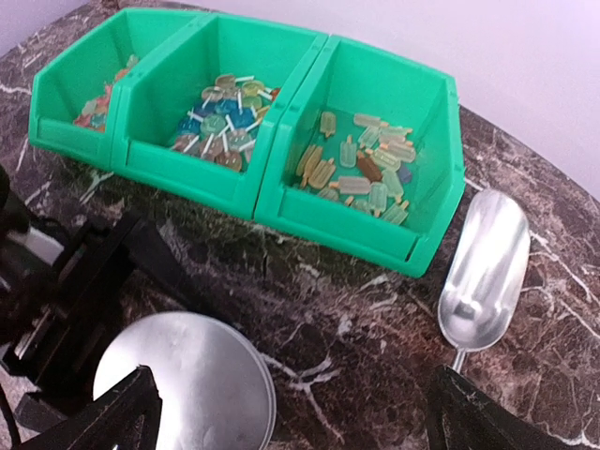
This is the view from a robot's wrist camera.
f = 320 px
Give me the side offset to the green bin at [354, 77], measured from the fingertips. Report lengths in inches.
Right 2.3 in
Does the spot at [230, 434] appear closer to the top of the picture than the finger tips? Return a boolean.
False
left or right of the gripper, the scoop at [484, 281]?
Right
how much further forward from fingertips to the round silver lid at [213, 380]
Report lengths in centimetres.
2.0 cm
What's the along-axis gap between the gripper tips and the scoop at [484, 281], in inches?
3.7 in
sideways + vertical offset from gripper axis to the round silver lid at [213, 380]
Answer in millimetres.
Left 33 mm, then down 24 mm
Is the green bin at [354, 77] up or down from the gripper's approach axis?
Up
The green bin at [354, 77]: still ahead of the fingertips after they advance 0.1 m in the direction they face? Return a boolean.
True
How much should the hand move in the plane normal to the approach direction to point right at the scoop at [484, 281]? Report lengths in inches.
Right 5.2 in, then down 1.2 in
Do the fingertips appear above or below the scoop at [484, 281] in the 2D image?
Below
